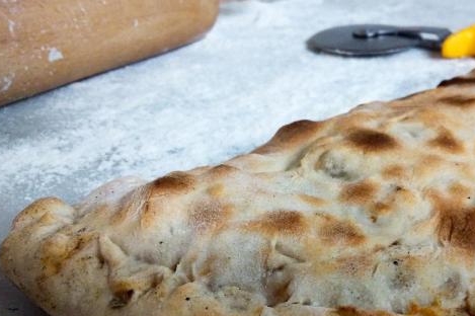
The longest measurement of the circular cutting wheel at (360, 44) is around 68 millimetres.
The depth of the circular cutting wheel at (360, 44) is 627 millimetres.
